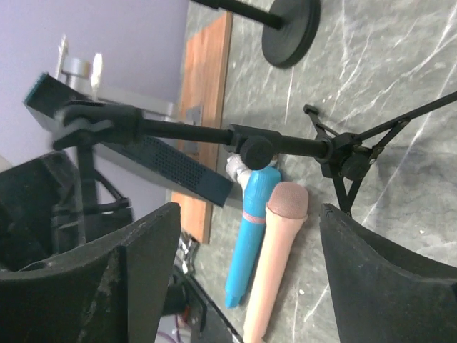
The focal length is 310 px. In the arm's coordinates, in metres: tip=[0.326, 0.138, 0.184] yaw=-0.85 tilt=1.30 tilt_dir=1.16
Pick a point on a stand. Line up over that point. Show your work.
Stand: pixel (291, 19)
Where the gripper would land: (439, 216)
Error right in the picture ≈ -0.142 m
Error up in the picture ≈ 0.252 m
Picture right, in the arm's axes = (cos(yaw), sin(yaw)) = (cos(-0.85), sin(-0.85)) = (0.660, -0.751)
Picture up, in the arm's axes = (-sin(yaw), cos(yaw)) = (0.751, 0.660)
Move = error right · picture right + error up · picture up = -0.142 · (0.660, -0.751) + 0.252 · (0.751, 0.660) = (0.096, 0.273) m
Goal = tip + move = (0.326, 0.138) + (0.096, 0.273) = (0.422, 0.411) m
Length of the move = √(0.096² + 0.273²) = 0.289 m
Already lined up (within 0.02 m)? 0.289 ≥ 0.02, so no
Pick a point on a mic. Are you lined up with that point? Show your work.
Mic: pixel (287, 204)
Where the gripper would land: (439, 216)
Error right in the picture ≈ -0.142 m
Error up in the picture ≈ 0.018 m
Picture right, in the arm's axes = (cos(yaw), sin(yaw)) = (cos(-0.85), sin(-0.85)) = (0.660, -0.751)
Picture up, in the arm's axes = (-sin(yaw), cos(yaw)) = (0.751, 0.660)
Move = error right · picture right + error up · picture up = -0.142 · (0.660, -0.751) + 0.018 · (0.751, 0.660) = (-0.080, 0.119) m
Goal = tip + move = (0.326, 0.138) + (-0.080, 0.119) = (0.246, 0.257) m
Length of the move = √((-0.080)² + 0.119²) = 0.143 m
Lined up (within 0.02 m)? 0.143 ≥ 0.02, so no
